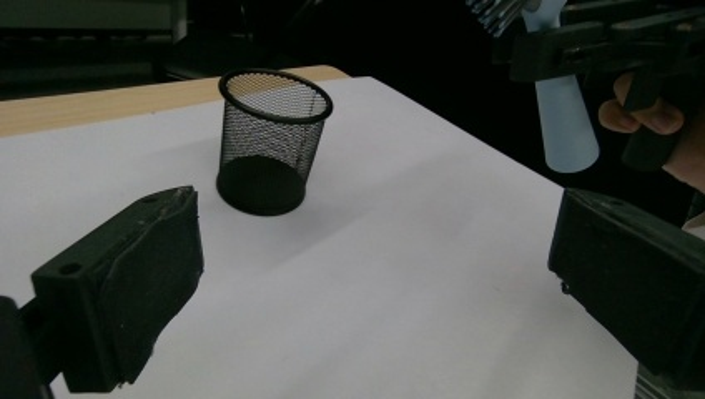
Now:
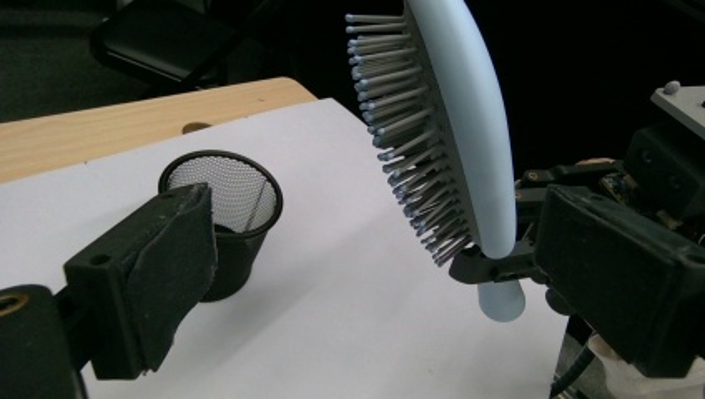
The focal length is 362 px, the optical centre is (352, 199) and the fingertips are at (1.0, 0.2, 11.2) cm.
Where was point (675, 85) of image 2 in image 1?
out of view
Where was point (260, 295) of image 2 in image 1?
[314, 214]
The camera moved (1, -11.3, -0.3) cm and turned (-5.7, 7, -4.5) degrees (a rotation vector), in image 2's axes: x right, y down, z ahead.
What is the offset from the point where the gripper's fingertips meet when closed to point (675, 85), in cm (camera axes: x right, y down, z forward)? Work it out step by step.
Match in image 1: out of view, so can't triangulate
Depth ≈ 16.5 cm
Right of the camera ≈ 14.9 cm
Down from the camera ≈ -5.3 cm
Offset = (right, down, depth) - fingertips = (14.9, -5.3, 16.5) - (1.0, 0.2, 11.2) = (13.9, -5.5, 5.3) cm
Is that point where the fingertips would close? no
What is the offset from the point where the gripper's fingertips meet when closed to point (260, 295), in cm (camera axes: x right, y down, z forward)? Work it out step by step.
Match in image 1: (314, 214)
Lens distortion: small
Without the rotation = (314, 214) rotated by (5.7, -7, 4.5) degrees = (269, 173)
Shift in y = 173 - 295 = -122 px
Pixels from centre = 173 - 199 = -26 px
Depth = (focal length * move down - pixels from centre * move ahead) / shift = (362 * (-11.3) - (-26) * (-0.3)) / (-122) = (-4090.6 - 7.8) / (-122) = -4098.4 / (-122) = 33.6 cm
Right of the camera = (x - centre x) * depth / focal length = (260 - 352) * 33.6 / 362 = -8.5 cm
Down from the camera = (y - centre y) * depth / focal length = (295 - 199) * 33.6 / 362 = 8.9 cm
Offset = (right, down, depth) - fingertips = (-8.5, 8.9, 33.6) - (1.0, 0.2, 11.2) = (-9.5, 8.7, 22.4) cm
Is that point where the fingertips would close? no
